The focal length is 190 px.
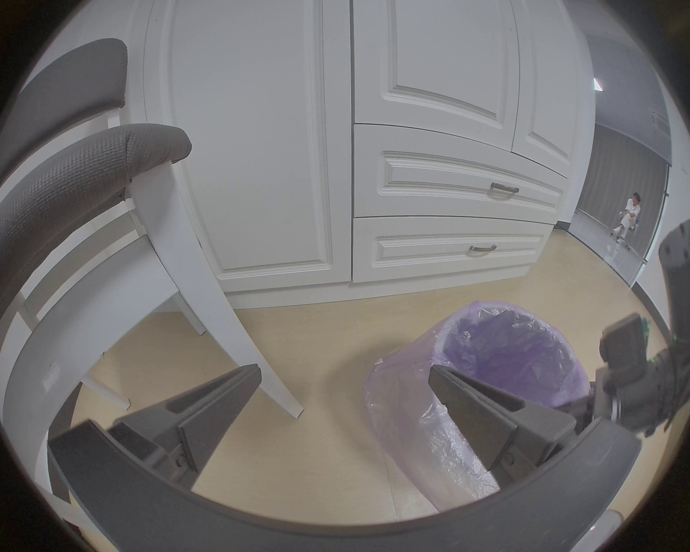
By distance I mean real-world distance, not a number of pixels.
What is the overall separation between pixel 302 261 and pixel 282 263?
5.0cm

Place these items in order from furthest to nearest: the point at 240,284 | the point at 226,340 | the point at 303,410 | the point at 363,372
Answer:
the point at 240,284, the point at 363,372, the point at 303,410, the point at 226,340

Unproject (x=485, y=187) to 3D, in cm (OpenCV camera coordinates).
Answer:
(34.4, -21.7, 36.0)

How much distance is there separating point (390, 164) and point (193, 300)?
0.370 meters

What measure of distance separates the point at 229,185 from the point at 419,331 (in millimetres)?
552

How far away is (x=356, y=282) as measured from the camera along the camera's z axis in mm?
498

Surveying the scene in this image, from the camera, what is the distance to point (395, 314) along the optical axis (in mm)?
512

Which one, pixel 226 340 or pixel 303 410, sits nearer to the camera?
pixel 226 340

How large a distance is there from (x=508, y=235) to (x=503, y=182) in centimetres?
19.6

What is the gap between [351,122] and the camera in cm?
26.8

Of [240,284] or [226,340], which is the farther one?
[240,284]

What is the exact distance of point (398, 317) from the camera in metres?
0.503

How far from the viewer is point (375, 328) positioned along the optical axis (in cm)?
47.9

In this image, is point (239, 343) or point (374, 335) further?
point (374, 335)

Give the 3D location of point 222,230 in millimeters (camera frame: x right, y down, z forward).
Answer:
(-267, -101, 357)

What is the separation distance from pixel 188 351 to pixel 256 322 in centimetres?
21.6

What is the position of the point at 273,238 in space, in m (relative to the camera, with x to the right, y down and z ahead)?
(-0.155, -0.083, 0.390)

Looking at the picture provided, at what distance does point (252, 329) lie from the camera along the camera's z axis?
0.472 m

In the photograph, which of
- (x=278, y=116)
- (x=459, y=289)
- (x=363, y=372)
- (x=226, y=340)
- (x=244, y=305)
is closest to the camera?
(x=226, y=340)

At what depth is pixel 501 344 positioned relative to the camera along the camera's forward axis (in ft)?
0.692

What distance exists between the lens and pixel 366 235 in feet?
1.360

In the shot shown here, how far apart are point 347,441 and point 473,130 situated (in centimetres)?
66.7

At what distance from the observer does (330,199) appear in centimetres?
35.4
